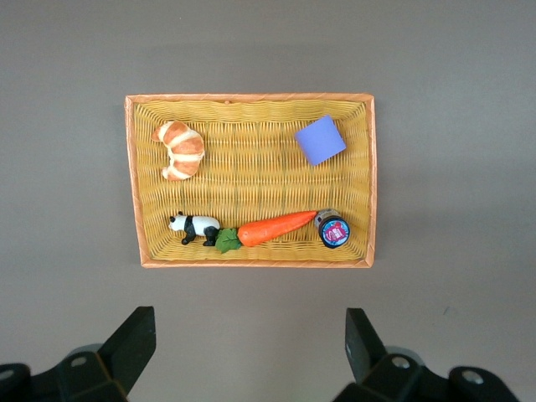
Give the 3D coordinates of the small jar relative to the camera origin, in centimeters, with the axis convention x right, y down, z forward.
(9.8, 3.9, 50.7)
